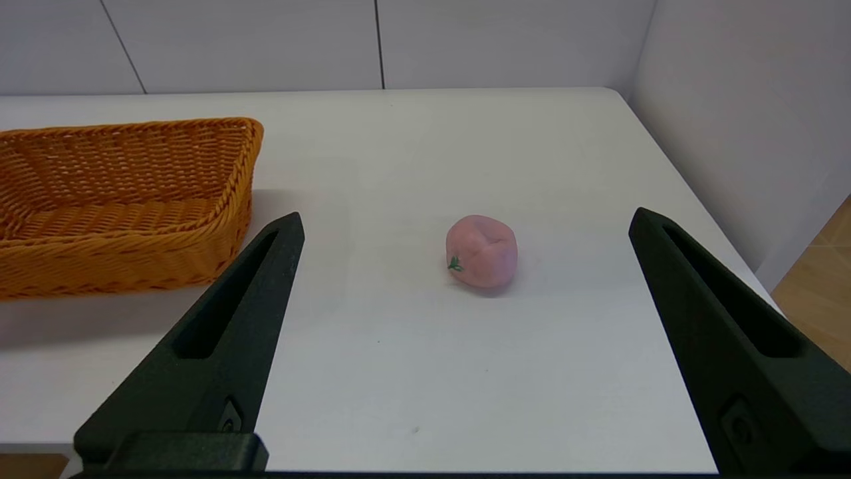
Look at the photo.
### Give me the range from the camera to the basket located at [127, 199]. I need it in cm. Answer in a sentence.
The range from the camera to the basket located at [127, 199] is 47.6 centimetres.

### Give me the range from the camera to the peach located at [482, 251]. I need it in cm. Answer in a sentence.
The range from the camera to the peach located at [482, 251] is 35.3 centimetres.

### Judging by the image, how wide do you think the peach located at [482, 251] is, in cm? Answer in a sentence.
The physical width of the peach located at [482, 251] comes out to 6.0 centimetres.

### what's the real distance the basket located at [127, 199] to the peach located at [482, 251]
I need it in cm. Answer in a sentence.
A straight line from the basket located at [127, 199] to the peach located at [482, 251] would be 40.0 centimetres long.

